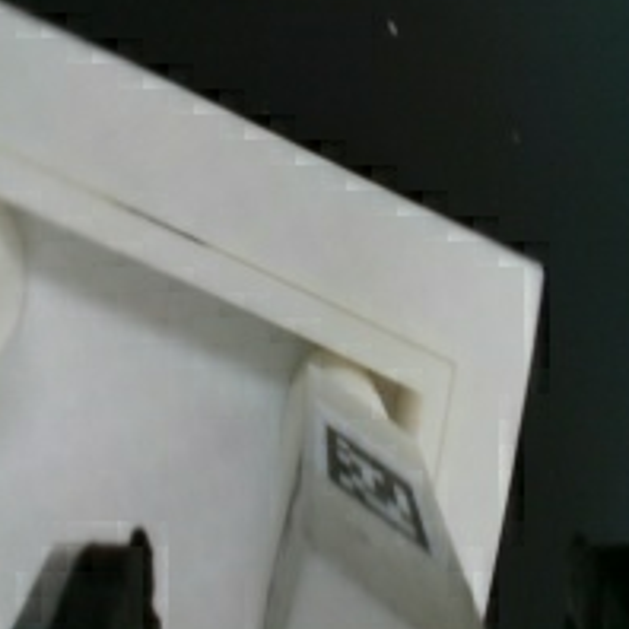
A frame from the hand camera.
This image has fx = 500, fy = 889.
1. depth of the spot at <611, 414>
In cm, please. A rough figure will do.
17 cm
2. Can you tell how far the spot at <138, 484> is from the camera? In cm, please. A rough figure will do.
16 cm
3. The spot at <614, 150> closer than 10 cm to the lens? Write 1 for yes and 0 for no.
0
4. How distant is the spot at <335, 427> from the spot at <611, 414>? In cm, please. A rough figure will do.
12 cm
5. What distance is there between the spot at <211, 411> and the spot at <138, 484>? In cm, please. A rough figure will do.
3 cm
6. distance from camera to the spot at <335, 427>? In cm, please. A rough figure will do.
11 cm
